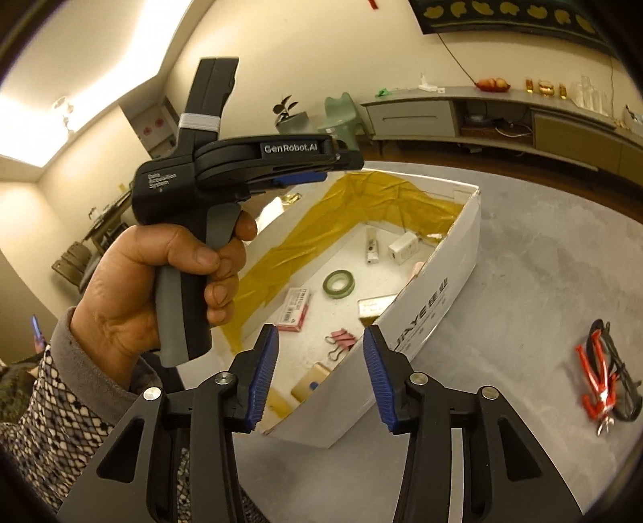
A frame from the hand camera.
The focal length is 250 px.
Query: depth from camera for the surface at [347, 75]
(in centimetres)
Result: 156.6
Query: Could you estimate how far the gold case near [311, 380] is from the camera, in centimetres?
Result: 23.0
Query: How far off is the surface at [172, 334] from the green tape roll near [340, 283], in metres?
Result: 0.267
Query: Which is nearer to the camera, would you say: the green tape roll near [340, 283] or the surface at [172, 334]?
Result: surface at [172, 334]
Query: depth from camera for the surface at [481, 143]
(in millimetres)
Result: 1065
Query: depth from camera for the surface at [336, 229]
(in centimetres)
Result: 41.1
